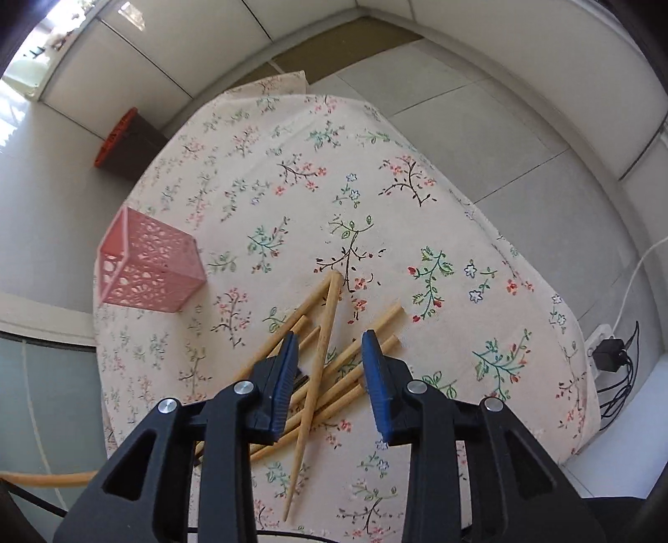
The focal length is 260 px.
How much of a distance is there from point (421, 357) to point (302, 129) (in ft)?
0.830

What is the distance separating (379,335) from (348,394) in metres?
0.049

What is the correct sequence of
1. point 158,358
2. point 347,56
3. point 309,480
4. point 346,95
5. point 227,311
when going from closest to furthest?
point 309,480 < point 227,311 < point 158,358 < point 346,95 < point 347,56

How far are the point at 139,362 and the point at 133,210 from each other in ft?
0.718

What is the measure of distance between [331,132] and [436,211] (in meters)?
0.137

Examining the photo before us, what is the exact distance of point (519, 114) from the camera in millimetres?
406

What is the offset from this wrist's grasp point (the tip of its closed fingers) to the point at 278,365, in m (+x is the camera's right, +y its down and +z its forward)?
(-0.020, -0.003, -0.039)

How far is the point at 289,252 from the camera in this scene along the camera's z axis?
0.220m

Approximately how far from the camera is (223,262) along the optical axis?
0.247 m

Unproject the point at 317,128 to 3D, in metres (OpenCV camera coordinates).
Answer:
(-0.014, -0.158, 0.243)

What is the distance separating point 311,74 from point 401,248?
819 millimetres

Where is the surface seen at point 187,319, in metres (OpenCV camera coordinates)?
(-0.158, 0.048, 0.251)

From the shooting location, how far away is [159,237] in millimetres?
213

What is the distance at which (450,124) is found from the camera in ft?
1.528

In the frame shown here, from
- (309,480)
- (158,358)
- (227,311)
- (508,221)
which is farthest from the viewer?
(508,221)

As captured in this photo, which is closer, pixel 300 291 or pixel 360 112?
pixel 300 291

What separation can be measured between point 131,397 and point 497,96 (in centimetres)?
99.9

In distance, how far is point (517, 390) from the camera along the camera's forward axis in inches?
5.23

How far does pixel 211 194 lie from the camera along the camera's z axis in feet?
0.923

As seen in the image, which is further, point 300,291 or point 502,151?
point 502,151

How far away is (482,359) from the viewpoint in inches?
5.87

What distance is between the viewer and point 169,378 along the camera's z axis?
24.6 centimetres

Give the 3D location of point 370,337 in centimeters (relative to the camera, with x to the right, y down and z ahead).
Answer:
(1.7, 2.7, 10.9)

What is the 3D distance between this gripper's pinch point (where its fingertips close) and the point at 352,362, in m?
0.062

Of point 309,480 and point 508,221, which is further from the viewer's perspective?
point 508,221

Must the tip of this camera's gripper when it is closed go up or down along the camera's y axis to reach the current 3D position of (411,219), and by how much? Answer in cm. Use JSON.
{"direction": "up", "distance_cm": 8.0}

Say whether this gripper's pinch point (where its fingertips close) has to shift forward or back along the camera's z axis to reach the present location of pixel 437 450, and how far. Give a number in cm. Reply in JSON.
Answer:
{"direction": "back", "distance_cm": 8.0}
